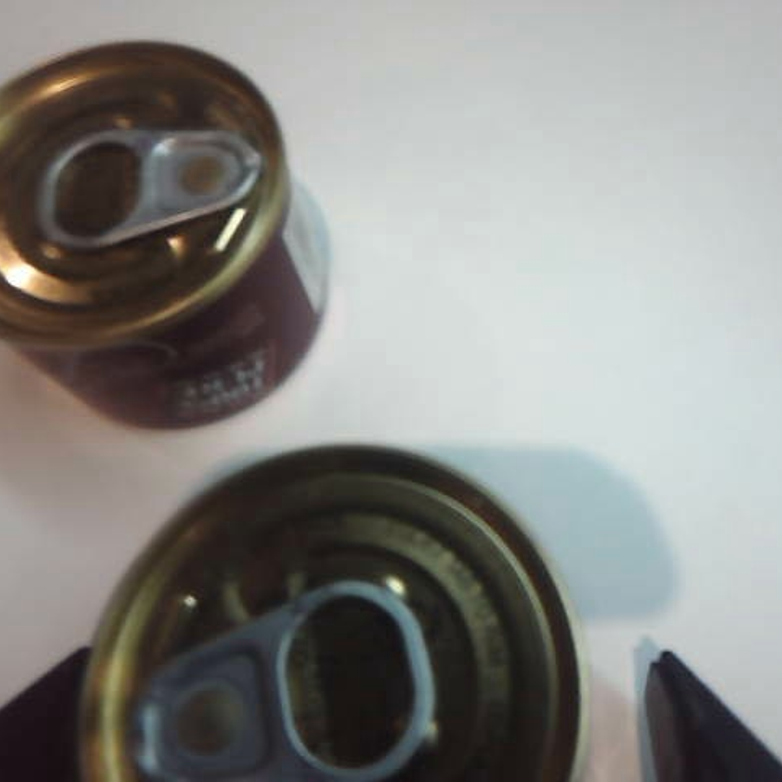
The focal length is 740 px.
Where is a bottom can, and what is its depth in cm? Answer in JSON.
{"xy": [342, 618], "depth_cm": 8.4}
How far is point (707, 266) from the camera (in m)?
0.144
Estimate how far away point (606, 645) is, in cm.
11.7
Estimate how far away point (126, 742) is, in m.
0.079
